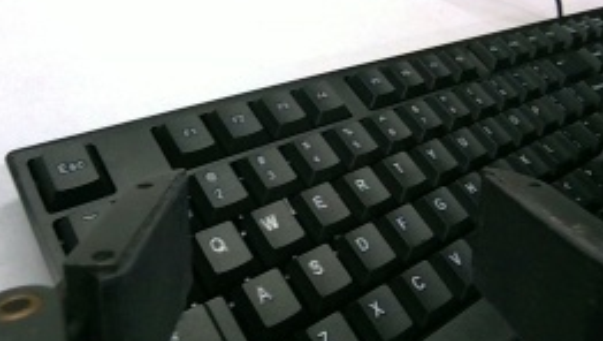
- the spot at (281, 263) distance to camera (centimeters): 15.0
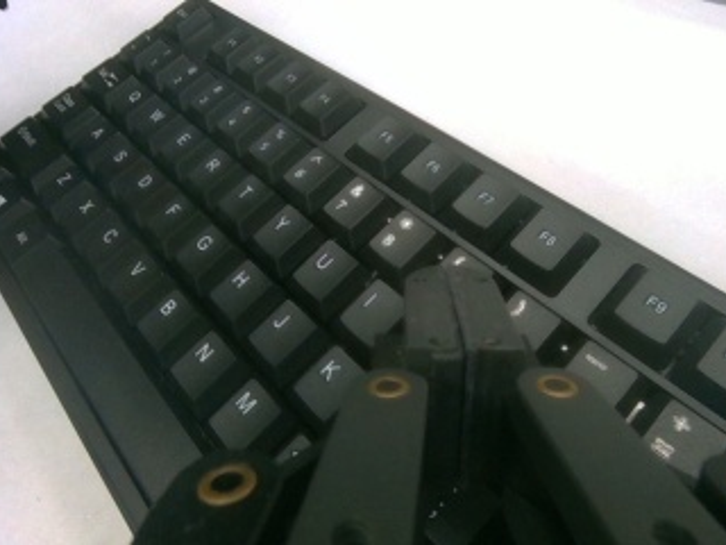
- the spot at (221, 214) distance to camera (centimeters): 15.1
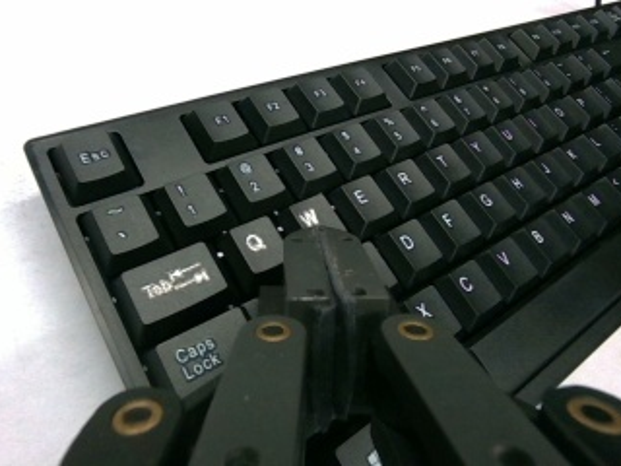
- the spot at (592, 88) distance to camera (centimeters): 20.3
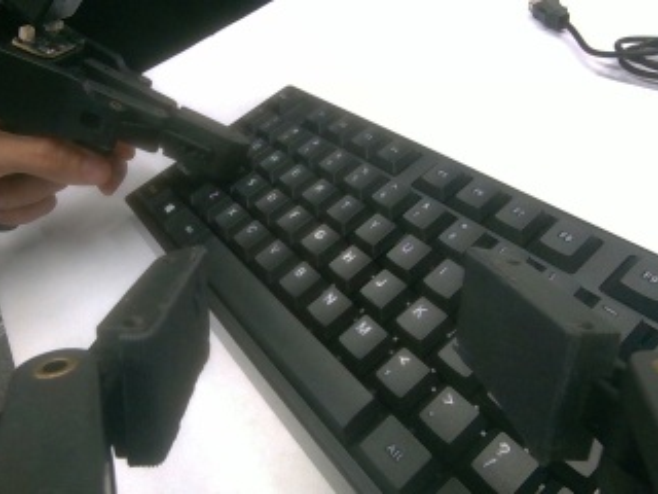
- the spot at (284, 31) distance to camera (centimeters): 38.4
